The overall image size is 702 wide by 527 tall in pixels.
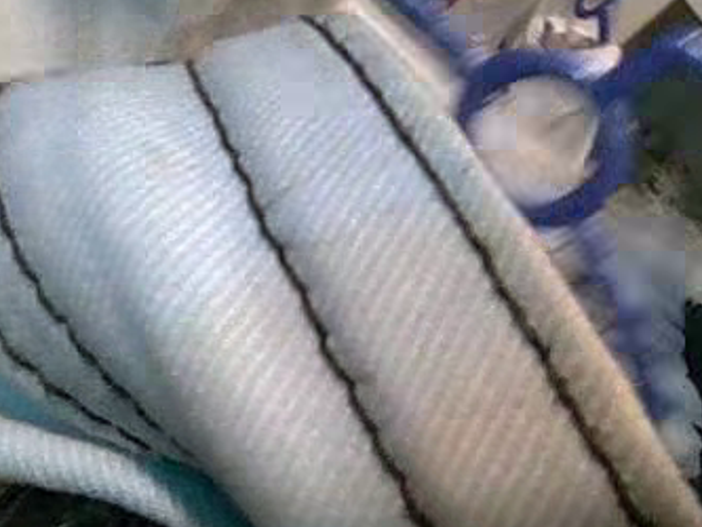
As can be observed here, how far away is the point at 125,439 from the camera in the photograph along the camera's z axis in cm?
6.6

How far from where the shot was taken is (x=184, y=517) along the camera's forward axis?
6.5 centimetres

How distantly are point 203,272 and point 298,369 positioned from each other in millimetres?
10

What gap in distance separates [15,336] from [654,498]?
47 mm

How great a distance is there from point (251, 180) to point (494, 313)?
20 mm

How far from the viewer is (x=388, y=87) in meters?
0.064

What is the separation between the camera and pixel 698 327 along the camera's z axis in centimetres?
8.6

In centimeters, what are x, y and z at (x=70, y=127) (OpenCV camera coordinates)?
(-2.1, -1.0, 6.4)

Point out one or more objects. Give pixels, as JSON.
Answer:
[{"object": "purple hanger", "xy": [669, 62]}]

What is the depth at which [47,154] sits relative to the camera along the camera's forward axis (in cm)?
6.4

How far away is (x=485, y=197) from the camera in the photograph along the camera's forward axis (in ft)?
0.200

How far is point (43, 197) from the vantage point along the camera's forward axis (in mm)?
64

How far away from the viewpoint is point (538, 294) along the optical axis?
2.35 inches

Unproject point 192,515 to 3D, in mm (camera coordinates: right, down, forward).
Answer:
(-12, 19, 65)
